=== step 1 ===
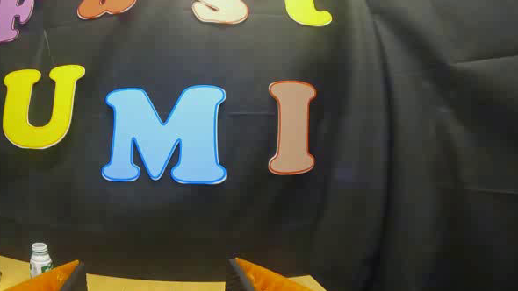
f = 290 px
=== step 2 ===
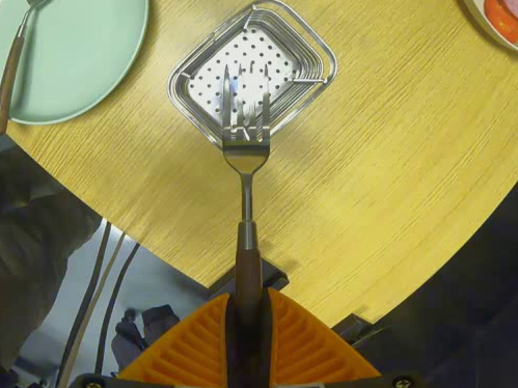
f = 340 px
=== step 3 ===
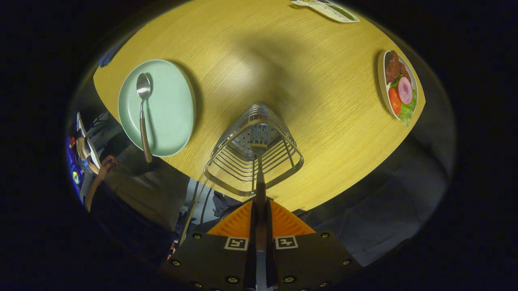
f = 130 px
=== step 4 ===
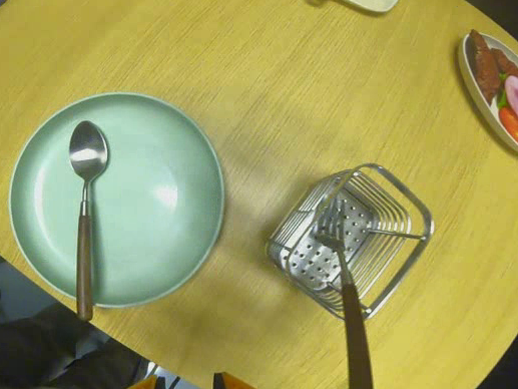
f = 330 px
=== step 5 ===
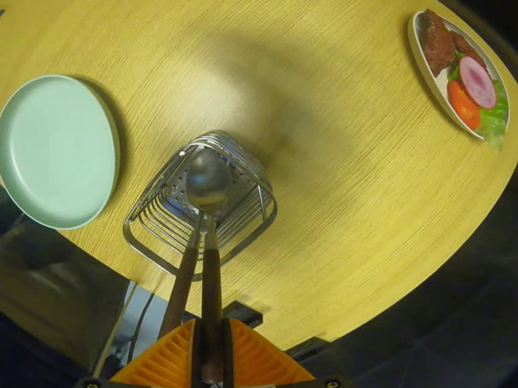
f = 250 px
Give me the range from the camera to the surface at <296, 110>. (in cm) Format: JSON {"estimate_cm": 21.4}
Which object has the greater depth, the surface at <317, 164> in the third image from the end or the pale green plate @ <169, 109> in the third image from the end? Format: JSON {"estimate": "surface at <317, 164> in the third image from the end"}
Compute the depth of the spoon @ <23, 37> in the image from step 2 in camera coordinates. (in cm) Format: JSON {"estimate_cm": 21.8}
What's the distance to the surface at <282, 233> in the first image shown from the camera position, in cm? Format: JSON {"estimate_cm": 76.0}
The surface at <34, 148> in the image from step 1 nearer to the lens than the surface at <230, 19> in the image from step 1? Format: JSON {"estimate": true}
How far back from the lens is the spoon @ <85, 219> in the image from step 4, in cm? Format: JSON {"estimate_cm": 24.7}
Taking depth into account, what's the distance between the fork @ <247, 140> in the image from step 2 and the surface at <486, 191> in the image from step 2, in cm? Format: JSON {"estimate_cm": 32.7}
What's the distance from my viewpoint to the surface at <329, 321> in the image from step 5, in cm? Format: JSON {"estimate_cm": 31.9}
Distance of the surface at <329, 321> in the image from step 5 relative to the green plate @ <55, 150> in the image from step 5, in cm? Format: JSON {"estimate_cm": 45.3}
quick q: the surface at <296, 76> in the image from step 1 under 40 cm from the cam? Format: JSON {"estimate": false}
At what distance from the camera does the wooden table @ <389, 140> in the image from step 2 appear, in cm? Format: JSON {"estimate_cm": 30.4}
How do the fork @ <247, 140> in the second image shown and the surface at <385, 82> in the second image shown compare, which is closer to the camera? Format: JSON {"estimate": "fork @ <247, 140> in the second image shown"}
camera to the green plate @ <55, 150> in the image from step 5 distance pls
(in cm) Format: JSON {"estimate_cm": 21.4}
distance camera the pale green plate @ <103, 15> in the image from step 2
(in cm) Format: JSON {"estimate_cm": 23.5}
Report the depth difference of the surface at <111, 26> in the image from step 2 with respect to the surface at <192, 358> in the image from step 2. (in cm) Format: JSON {"estimate_cm": 14.5}
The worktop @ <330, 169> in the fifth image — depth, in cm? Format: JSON {"estimate_cm": 23.4}
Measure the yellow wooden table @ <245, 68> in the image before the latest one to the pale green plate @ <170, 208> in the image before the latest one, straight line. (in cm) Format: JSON {"estimate_cm": 17.0}
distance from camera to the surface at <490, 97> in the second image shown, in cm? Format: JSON {"estimate_cm": 29.6}
